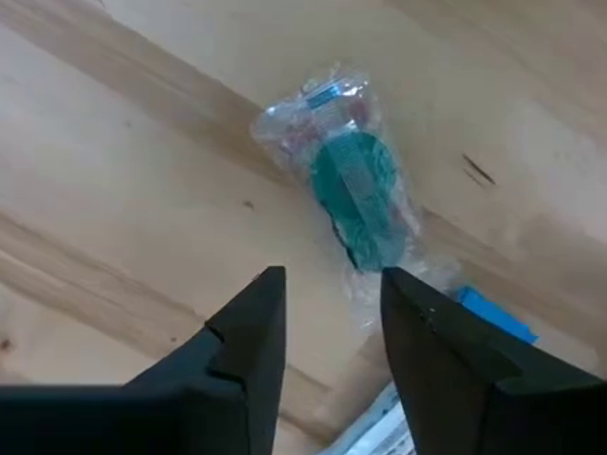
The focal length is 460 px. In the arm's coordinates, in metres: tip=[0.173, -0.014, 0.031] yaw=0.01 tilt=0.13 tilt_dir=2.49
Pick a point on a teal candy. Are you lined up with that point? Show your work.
Teal candy: pixel (352, 168)
Going straight down, the gripper lands at: (347, 248)
Gap right in the image ≈ 0.001 m
Gap up in the image ≈ 0.024 m
Image right, in the arm's axes = (cos(yaw), sin(yaw)) = (cos(0.01), sin(0.01)) = (1.000, 0.010)
Image up, in the arm's axes = (-sin(yaw), cos(yaw)) = (-0.010, 1.000)
Move = gap right * image right + gap up * image up = 0.001 * (1.000, 0.010) + 0.024 * (-0.010, 1.000) = (0.001, 0.024) m
Target = tip + move = (0.173, -0.014) + (0.001, 0.024) = (0.174, 0.010) m
Length of the move = sqrt(0.001^2 + 0.024^2) = 0.024 m
Lined up (within 0.02 m)? 0.024 >= 0.02, so no
